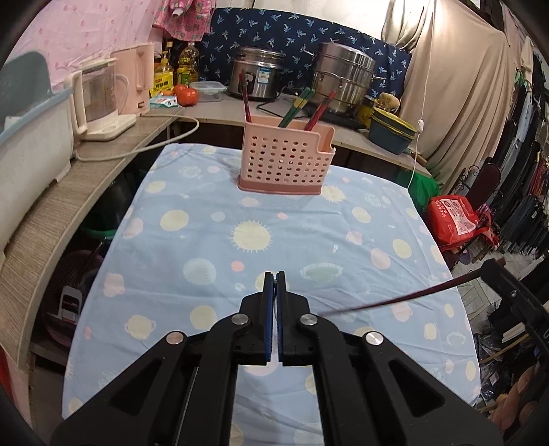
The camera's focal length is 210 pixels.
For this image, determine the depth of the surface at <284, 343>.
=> The surface at <284, 343> is at a depth of 2.6 in.
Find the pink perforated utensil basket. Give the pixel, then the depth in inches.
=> <284, 162>, 15.6 in
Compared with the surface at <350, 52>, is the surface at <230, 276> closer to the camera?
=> Yep
